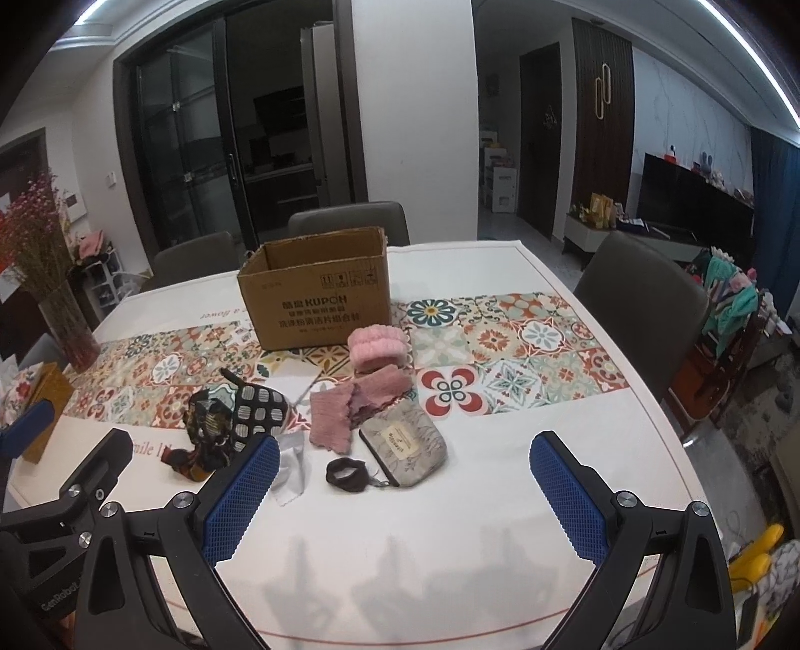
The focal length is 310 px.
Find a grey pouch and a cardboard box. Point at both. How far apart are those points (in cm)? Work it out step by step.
Grey pouch: pixel (401, 436), depth ~ 35.0 cm
Cardboard box: pixel (312, 290), depth ~ 43.4 cm
Offset across the image ~ 22.9 cm
Depth offset = 43.4 - 35.0 = 8.4 cm
Total distance = sqrt(offset across the image**2 + depth offset**2) = sqrt(22.9**2 + 8.4**2) = 24.4 cm
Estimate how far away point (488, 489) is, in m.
0.30
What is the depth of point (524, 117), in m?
2.64
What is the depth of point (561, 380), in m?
0.42
